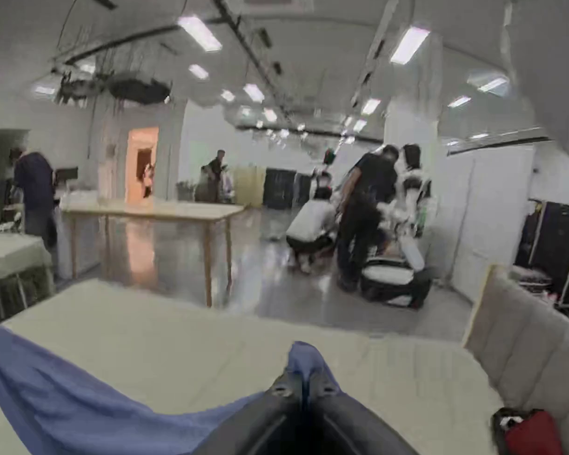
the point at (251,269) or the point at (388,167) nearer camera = The point at (388,167).
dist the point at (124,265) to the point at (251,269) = 1.58 metres.
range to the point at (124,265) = 2.84 metres.
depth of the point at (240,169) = 7.89 metres.
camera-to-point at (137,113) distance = 6.70 metres.
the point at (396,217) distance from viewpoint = 2.19 metres.
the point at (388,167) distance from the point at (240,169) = 6.10 metres.
